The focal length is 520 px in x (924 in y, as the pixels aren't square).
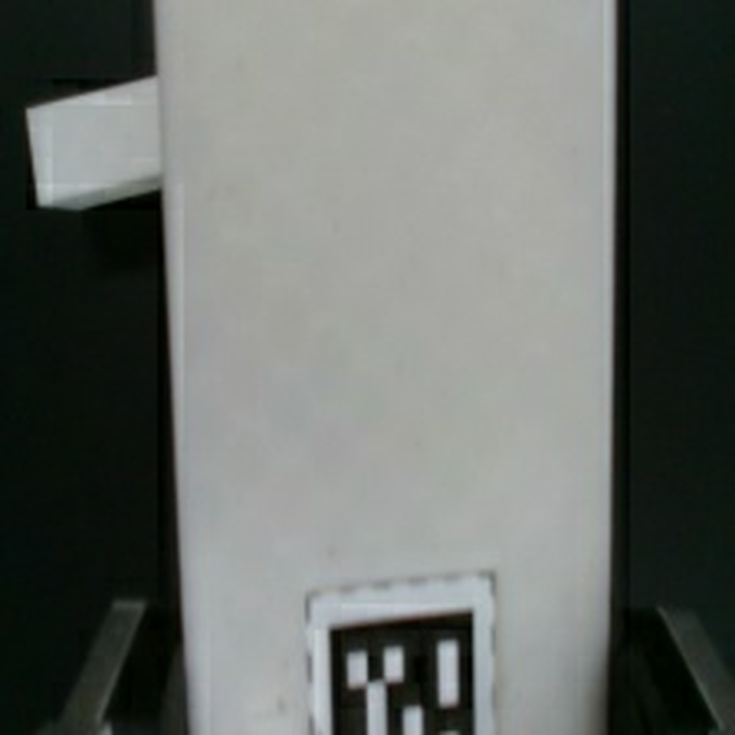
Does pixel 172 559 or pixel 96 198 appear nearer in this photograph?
pixel 96 198

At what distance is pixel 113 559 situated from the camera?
0.23 metres

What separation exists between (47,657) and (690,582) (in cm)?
29.7

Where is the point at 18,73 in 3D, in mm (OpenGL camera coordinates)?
(-150, 68, -218)

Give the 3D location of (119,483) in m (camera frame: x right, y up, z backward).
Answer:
(-0.113, -0.031, -0.233)

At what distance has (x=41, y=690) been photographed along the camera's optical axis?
23.9 centimetres

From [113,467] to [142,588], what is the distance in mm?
34

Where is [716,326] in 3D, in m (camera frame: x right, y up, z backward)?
(0.154, 0.009, -0.233)

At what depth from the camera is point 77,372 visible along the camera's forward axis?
228 mm

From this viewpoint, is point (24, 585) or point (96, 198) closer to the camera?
point (96, 198)

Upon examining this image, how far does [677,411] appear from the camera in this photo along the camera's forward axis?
235 mm

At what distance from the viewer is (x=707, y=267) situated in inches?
9.09

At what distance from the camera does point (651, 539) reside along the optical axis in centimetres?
23.9

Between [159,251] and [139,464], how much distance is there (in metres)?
0.05

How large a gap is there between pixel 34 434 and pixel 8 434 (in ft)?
0.04

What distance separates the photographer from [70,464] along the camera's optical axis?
0.759 feet

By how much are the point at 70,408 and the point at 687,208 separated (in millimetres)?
276

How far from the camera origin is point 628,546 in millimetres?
239

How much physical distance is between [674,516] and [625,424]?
34mm

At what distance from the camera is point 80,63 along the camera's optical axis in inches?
8.60
